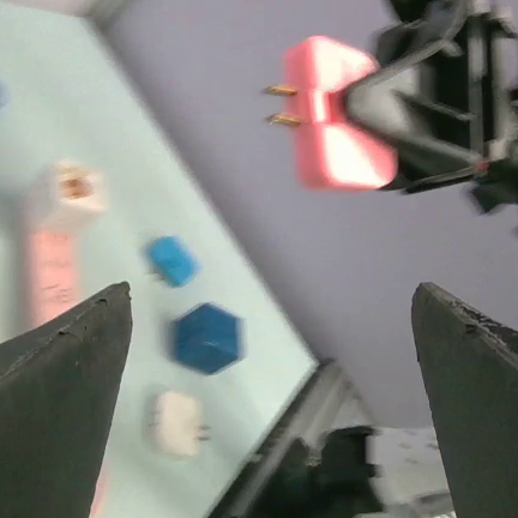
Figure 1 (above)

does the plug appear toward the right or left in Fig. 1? right
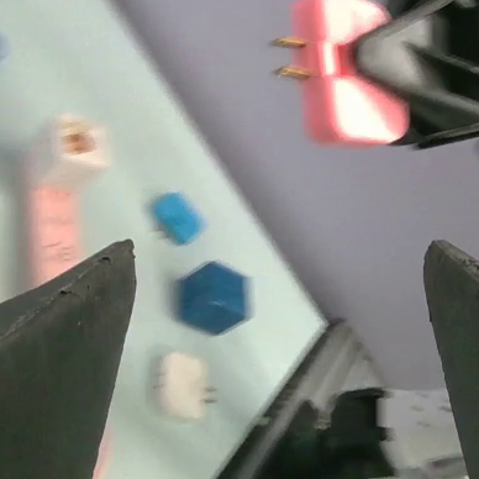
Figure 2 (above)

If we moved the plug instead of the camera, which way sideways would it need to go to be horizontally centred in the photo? left
